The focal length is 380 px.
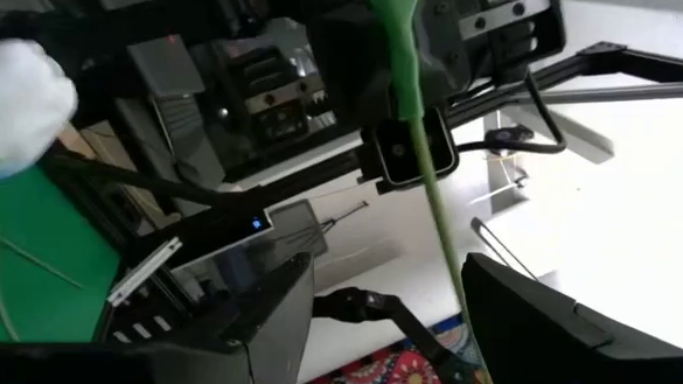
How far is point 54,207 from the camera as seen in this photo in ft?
1.959

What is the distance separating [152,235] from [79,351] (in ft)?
2.600

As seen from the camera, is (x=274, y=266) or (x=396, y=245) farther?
(x=396, y=245)

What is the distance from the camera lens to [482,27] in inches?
7.61

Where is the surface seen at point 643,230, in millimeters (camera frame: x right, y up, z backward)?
(1749, -223, -2140)

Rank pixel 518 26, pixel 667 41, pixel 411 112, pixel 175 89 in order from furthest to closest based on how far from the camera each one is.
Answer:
pixel 667 41 → pixel 175 89 → pixel 518 26 → pixel 411 112

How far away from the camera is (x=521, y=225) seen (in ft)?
10.569

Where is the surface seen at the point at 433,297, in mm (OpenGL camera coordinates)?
(839, -958, -3410)

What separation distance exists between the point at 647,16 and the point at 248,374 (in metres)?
2.293

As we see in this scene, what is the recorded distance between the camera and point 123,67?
2.804 ft

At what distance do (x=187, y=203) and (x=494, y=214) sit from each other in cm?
295.5

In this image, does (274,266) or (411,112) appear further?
(274,266)

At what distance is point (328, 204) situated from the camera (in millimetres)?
3284

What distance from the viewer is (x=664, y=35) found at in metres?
1.632

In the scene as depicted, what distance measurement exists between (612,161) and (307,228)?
202.5 centimetres

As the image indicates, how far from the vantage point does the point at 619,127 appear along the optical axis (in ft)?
6.945

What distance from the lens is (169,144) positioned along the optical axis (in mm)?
1003
